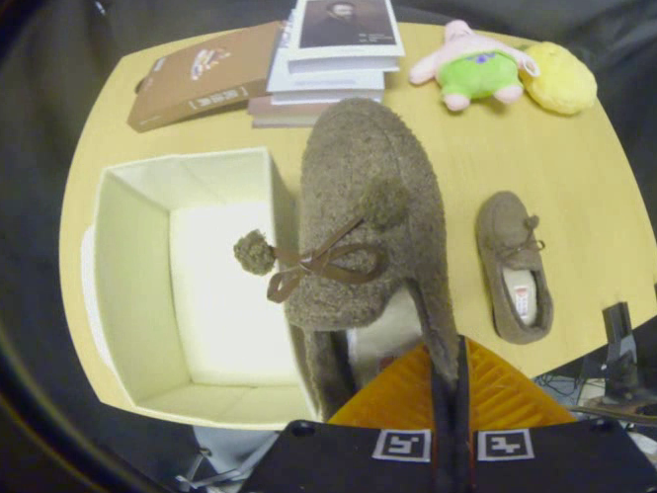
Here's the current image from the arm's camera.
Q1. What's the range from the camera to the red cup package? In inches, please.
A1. red cup package not found

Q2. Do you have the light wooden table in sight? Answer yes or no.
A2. yes

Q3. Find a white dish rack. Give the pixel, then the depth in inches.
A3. can't see any white dish rack

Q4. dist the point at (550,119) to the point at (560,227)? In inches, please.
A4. approximately 10.7 inches

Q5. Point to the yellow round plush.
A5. (561,79)

